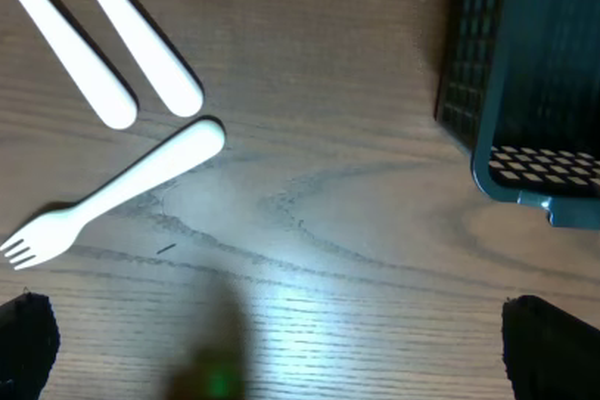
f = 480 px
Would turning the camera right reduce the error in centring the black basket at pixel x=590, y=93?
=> yes
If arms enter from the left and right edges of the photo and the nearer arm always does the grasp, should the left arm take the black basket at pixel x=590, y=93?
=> no
